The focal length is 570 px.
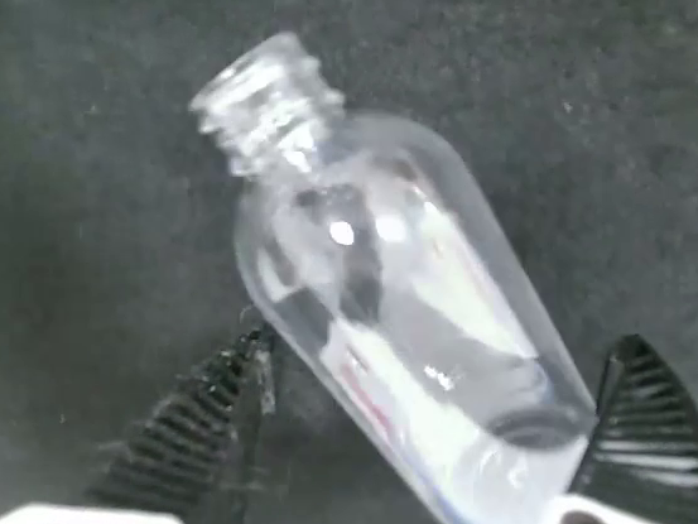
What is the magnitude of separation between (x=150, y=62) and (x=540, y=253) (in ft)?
0.30

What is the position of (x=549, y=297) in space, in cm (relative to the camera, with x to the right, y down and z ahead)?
(4.8, 0.8, 14.1)

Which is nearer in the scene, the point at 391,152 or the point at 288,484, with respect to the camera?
the point at 391,152

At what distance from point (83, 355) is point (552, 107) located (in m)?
0.12

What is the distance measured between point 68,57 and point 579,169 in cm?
10.2

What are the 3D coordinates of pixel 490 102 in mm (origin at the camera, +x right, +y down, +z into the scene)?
(27, -31, 113)

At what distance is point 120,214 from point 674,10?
0.11 meters

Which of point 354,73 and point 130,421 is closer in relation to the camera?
point 354,73

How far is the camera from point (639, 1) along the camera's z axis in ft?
0.35

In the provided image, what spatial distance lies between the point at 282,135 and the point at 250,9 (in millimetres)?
22

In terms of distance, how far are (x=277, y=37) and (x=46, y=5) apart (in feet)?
0.13

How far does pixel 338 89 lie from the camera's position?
10.6 cm

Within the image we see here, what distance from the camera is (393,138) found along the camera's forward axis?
10.8cm

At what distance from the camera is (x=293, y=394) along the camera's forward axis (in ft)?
0.48

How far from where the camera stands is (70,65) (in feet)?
0.32

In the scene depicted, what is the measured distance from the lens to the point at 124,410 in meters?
0.14

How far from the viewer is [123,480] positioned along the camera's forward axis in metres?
0.09

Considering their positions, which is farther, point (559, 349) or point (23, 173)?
point (559, 349)

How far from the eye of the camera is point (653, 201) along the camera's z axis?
13.0 centimetres

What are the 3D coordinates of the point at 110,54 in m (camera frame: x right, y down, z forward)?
(-0.042, -0.036, 0.099)

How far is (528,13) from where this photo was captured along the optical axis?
4.12 inches
